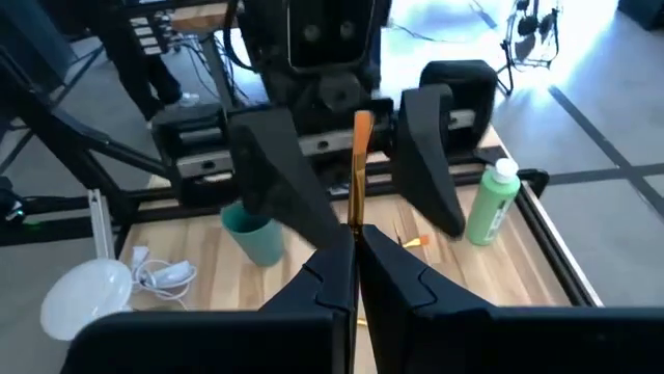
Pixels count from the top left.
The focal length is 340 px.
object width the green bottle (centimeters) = 4.4
